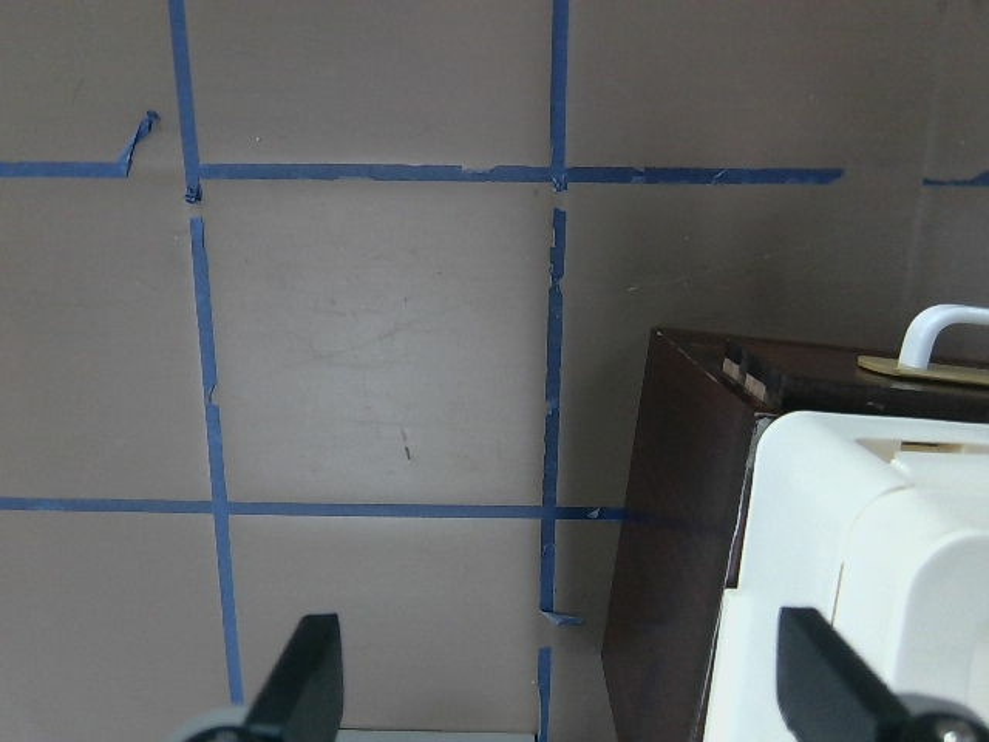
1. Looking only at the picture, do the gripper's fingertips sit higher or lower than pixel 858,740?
higher
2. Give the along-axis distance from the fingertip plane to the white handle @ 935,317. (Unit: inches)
about 7 in
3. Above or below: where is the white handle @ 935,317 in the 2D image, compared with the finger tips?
above
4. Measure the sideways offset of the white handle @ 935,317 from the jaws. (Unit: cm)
19 cm to the right
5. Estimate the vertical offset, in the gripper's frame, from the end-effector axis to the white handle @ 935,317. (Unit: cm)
6 cm up
